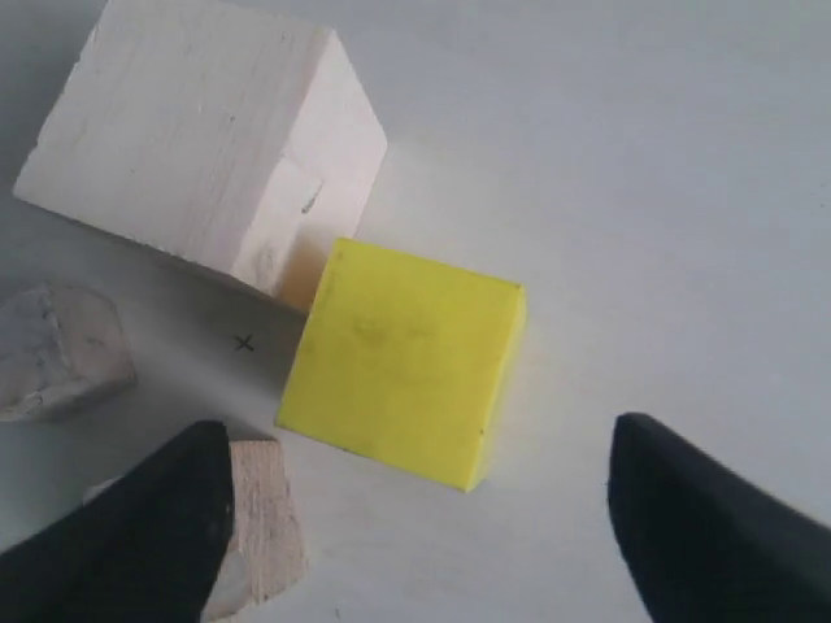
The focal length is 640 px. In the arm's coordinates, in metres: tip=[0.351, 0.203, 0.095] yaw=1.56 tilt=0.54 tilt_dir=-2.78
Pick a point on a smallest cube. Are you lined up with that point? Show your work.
Smallest cube: at (65, 356)
Where the gripper would land: (457, 441)
Offset right in the picture ≈ -0.143 m
Offset up in the picture ≈ 0.022 m
Picture right, in the arm's axes = (cos(yaw), sin(yaw)) = (cos(1.56), sin(1.56)) = (0.011, 1.000)
Picture up, in the arm's axes = (-sin(yaw), cos(yaw)) = (-1.000, 0.011)
Move = offset right × picture right + offset up × picture up = -0.143 × (0.011, 1.000) + 0.022 × (-1.000, 0.011) = (-0.024, -0.143) m
Target = tip + move = (0.351, 0.203) + (-0.024, -0.143) = (0.327, 0.060) m
Distance to move = √((-0.024)² + (-0.143)²) = 0.145 m
Lined up (within 0.02 m)? 0.145 ≥ 0.02, so no
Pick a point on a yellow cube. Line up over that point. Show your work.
Yellow cube: at (408, 343)
Where the gripper would land: (457, 441)
Offset right in the picture ≈ -0.015 m
Offset up in the picture ≈ 0.027 m
Picture right, in the arm's axes = (cos(yaw), sin(yaw)) = (cos(1.56), sin(1.56)) = (0.011, 1.000)
Picture up, in the arm's axes = (-sin(yaw), cos(yaw)) = (-1.000, 0.011)
Move = offset right × picture right + offset up × picture up = -0.015 × (0.011, 1.000) + 0.027 × (-1.000, 0.011) = (-0.027, -0.015) m
Target = tip + move = (0.351, 0.203) + (-0.027, -0.015) = (0.324, 0.188) m
Distance to move = √((-0.027)² + (-0.015)²) = 0.031 m
Lined up already (within 0.02 m)? 0.031 ≥ 0.02, so no
